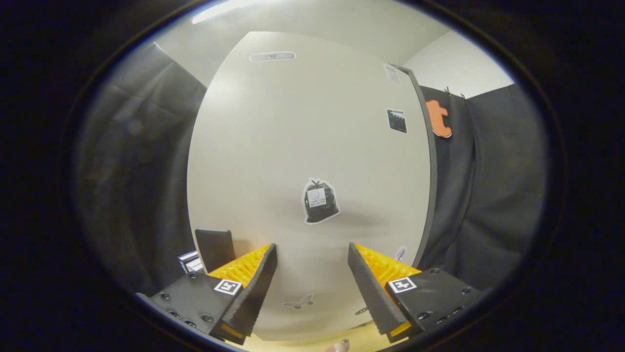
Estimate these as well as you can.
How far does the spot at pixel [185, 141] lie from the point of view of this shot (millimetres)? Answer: 572 millimetres
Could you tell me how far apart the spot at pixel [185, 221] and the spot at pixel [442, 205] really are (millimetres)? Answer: 1300 millimetres
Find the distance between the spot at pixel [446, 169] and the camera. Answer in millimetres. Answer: 607 millimetres
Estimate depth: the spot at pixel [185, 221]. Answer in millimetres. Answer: 581 millimetres
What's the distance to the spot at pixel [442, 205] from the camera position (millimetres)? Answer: 625 millimetres
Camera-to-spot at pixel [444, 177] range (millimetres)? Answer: 614 millimetres
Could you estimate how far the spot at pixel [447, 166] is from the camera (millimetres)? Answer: 602 millimetres
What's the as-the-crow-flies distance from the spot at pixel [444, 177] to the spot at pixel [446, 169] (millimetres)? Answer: 44 millimetres
